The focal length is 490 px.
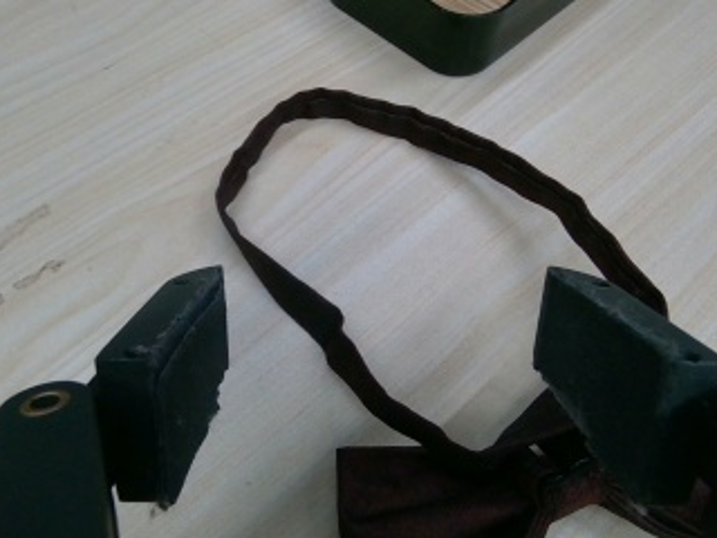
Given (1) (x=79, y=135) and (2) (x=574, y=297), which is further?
(1) (x=79, y=135)

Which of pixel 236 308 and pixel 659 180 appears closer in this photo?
pixel 236 308

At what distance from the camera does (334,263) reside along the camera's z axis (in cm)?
17.5

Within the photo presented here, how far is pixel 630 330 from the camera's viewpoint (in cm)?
7.6

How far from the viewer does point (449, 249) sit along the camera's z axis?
0.584 feet

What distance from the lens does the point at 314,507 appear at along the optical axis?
0.457 ft

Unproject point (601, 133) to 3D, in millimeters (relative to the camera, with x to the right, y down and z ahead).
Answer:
(100, -56, 204)

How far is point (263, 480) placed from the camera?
0.466ft

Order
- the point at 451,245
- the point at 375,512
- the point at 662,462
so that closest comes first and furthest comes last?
the point at 662,462
the point at 375,512
the point at 451,245

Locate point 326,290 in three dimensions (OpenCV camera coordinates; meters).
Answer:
(-0.012, 0.007, 0.170)

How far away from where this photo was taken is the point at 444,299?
0.555 feet

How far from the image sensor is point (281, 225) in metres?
0.18

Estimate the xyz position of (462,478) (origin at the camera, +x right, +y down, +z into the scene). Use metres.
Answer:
(0.029, 0.058, 0.135)

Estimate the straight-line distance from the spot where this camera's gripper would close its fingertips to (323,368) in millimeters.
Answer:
53

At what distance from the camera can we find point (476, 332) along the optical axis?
164 millimetres

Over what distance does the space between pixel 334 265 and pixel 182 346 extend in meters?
0.10

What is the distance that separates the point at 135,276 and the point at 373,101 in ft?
0.39

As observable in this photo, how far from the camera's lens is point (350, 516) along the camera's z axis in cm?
13.2

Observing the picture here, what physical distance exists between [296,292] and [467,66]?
5.00 inches

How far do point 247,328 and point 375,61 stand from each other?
5.38 inches

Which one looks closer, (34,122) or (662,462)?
(662,462)

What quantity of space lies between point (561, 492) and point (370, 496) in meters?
0.05

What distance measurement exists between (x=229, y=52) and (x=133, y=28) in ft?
0.17

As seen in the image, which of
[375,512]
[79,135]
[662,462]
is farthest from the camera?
[79,135]

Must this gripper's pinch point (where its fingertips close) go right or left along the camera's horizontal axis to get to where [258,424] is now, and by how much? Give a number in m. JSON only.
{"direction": "left", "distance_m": 0.036}

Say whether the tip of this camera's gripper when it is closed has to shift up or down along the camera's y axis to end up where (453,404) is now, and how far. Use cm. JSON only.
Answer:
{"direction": "down", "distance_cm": 3.5}

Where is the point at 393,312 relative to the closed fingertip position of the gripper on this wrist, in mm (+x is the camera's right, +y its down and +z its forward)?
(6, 7, 53)
